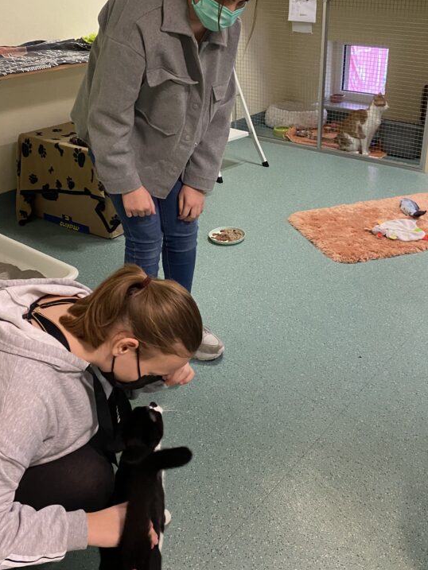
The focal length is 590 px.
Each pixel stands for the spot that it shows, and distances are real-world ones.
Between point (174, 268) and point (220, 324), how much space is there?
0.38 metres

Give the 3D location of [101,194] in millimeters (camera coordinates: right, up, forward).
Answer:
(-486, 394, 2534)

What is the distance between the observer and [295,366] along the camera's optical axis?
6.06ft

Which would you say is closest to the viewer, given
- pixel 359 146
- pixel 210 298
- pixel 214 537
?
pixel 214 537

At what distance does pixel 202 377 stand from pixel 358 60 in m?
3.06

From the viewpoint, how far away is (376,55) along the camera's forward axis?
3.88 m

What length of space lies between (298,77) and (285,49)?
223mm

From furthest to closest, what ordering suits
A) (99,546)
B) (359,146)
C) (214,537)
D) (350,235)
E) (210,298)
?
(359,146), (350,235), (210,298), (214,537), (99,546)

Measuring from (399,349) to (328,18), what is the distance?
2.71m

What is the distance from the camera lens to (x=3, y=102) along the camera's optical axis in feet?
8.90

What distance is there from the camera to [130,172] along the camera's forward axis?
4.57 feet

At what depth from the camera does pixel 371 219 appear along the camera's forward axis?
2781 mm

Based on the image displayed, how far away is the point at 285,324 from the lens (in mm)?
2046

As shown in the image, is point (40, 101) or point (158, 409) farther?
point (40, 101)

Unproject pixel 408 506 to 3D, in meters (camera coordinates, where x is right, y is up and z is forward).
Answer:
(0.45, -0.51, 1.39)

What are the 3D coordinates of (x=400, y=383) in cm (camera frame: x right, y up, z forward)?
(56, -30, 177)

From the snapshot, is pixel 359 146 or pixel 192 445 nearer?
pixel 192 445

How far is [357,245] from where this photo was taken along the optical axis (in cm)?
254

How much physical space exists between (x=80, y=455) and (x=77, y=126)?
0.84 metres

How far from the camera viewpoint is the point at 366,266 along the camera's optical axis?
2.40 metres

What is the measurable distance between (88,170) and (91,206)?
161mm

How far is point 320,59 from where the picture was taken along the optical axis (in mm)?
3576

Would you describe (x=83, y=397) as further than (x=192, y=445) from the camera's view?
No
